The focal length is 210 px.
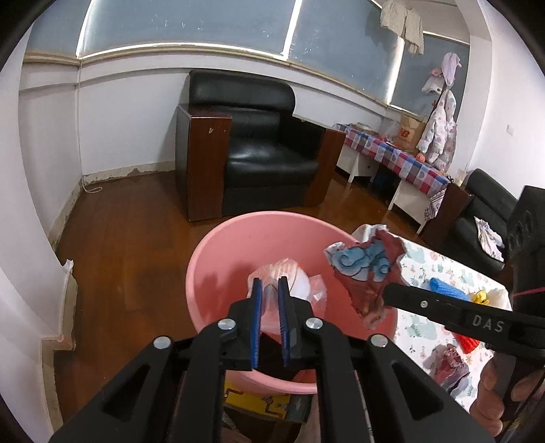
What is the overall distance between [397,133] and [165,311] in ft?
7.541

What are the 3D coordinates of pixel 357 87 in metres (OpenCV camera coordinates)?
(0.917, -1.532, 1.714)

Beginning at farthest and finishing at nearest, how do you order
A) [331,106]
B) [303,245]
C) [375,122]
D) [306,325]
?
1. [375,122]
2. [331,106]
3. [303,245]
4. [306,325]

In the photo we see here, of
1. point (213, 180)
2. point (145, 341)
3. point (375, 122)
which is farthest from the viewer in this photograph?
point (375, 122)

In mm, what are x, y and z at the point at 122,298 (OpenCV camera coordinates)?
(-567, 254, 620)

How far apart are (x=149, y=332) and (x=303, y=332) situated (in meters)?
0.714

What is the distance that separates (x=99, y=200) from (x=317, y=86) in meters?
1.957

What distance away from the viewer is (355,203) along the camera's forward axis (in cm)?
163.3

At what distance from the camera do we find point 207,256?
0.219m

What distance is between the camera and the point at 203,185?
36.70 inches

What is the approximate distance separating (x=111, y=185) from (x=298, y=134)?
1373mm

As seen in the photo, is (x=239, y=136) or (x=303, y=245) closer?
(x=303, y=245)

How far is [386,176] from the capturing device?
6.753 ft

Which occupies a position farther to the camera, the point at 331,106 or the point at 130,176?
the point at 331,106

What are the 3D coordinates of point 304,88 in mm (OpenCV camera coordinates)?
(286, -1258, 1522)

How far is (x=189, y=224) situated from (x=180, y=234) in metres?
0.093

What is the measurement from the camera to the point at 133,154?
1270 mm

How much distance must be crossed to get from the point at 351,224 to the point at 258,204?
0.654 metres

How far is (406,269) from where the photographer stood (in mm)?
299

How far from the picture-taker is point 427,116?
5.271 feet

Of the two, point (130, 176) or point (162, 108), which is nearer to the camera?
point (162, 108)

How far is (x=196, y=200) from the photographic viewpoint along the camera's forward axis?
3.165ft

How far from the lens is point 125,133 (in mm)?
1133
